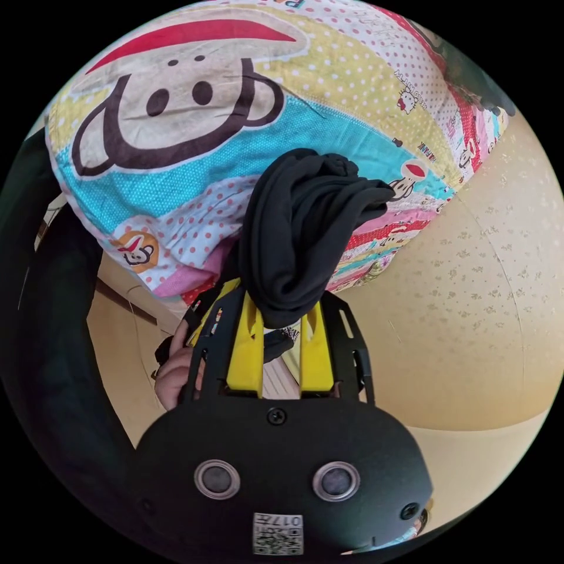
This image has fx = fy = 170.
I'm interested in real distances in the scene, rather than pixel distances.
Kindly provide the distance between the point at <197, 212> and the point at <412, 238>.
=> About 1.47 m.
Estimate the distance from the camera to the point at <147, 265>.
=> About 0.17 m.
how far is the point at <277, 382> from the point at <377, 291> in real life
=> About 1.82 m.
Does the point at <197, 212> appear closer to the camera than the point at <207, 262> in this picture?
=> Yep.
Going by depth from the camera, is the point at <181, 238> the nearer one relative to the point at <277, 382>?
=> Yep.
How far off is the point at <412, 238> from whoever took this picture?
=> About 1.06 m.
